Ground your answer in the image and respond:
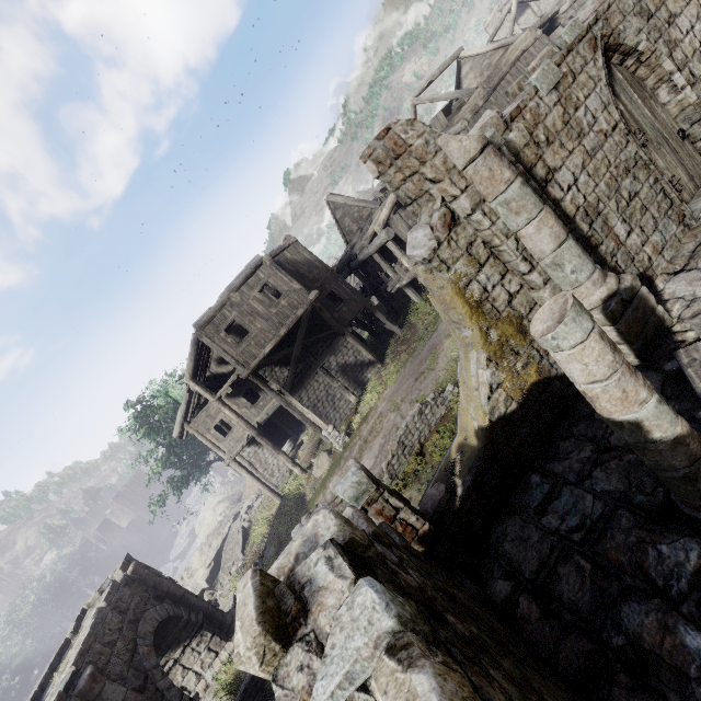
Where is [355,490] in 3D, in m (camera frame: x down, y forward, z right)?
(2.03, 5.09, 0.07)

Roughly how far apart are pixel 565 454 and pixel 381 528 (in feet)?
12.0

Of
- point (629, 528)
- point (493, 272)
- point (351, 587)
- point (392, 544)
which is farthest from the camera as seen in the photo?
point (493, 272)

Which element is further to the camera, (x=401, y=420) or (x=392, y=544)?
(x=401, y=420)

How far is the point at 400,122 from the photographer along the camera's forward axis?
5148mm

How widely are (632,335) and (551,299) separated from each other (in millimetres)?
3675

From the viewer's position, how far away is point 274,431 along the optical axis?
25.9 metres

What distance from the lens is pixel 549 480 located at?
596 centimetres

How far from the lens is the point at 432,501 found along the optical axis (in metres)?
6.10

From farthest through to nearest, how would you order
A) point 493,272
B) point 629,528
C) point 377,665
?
point 493,272
point 629,528
point 377,665

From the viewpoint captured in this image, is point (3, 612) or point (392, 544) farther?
point (3, 612)

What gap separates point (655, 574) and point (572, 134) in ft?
23.5

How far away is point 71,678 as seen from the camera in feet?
29.4

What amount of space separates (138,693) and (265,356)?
1139cm

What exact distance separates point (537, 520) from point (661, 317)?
418 centimetres

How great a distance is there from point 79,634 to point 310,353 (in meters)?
14.0

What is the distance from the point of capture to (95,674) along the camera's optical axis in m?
9.12

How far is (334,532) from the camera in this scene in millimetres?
2438

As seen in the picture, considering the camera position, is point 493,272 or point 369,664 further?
point 493,272

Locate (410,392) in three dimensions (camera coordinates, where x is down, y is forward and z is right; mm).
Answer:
(1747, 14523, 2474)

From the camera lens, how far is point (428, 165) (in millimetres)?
5406

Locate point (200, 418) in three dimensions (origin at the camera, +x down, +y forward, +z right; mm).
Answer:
(3894, 19938, -8505)

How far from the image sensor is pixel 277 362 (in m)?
18.6
